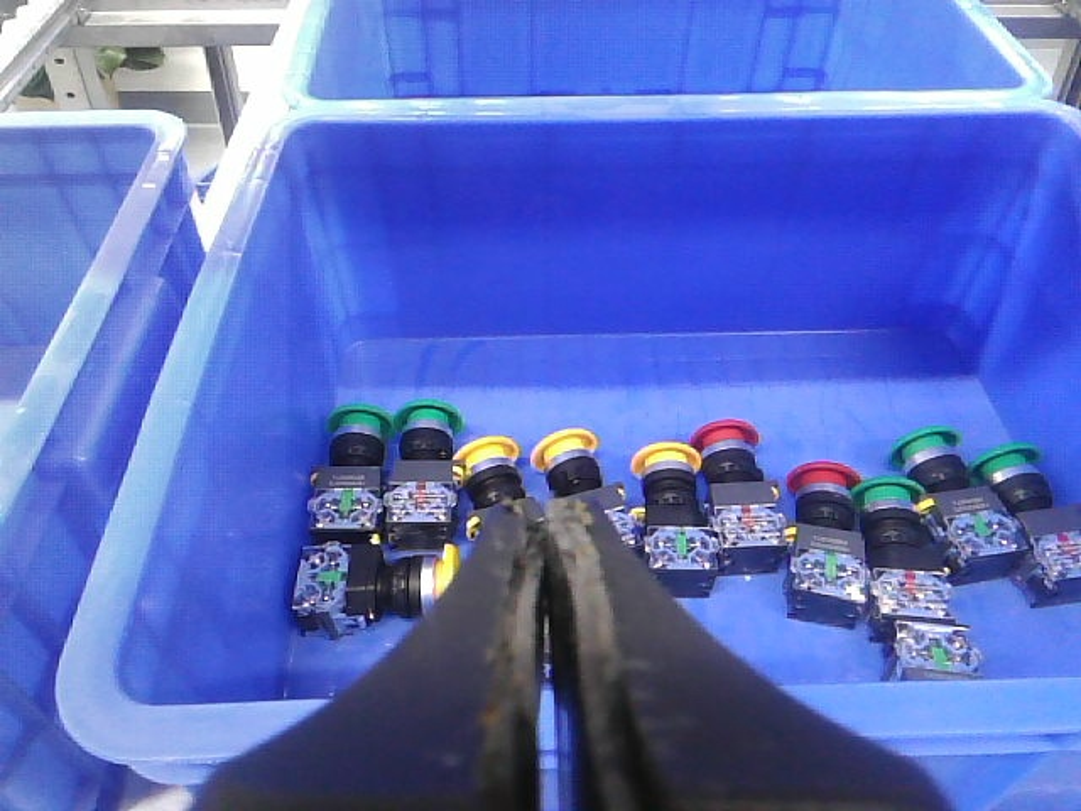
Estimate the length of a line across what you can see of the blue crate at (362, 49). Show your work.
Actual span ≈ 42.3 cm
Opposite edges: (296, 52), (1020, 48)
Apparent span = √((1020 - 296)² + (52 - 48)²) = 724 px
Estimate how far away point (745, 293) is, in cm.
52.2
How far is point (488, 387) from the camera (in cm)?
51.3
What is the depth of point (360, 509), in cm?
41.5
